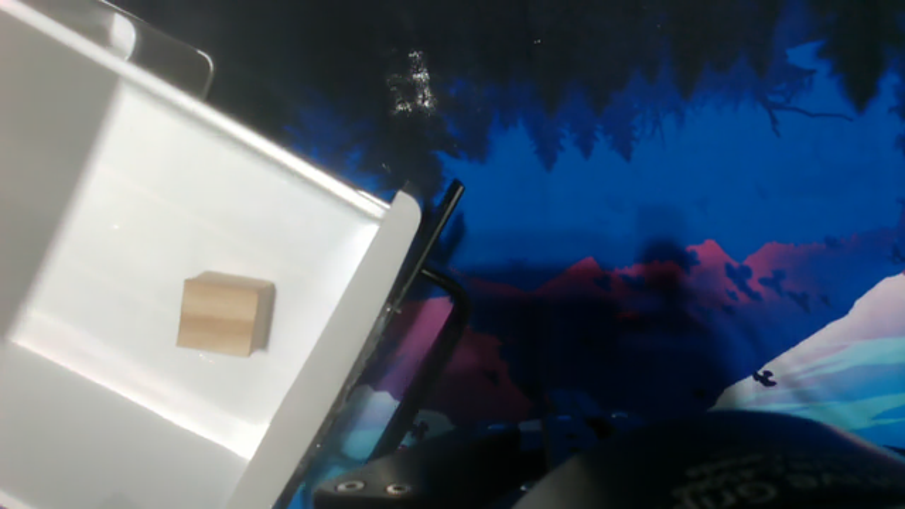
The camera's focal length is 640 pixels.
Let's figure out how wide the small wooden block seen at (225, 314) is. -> About 4 centimetres across.
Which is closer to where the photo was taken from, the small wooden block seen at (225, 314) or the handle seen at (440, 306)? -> The small wooden block is in front.
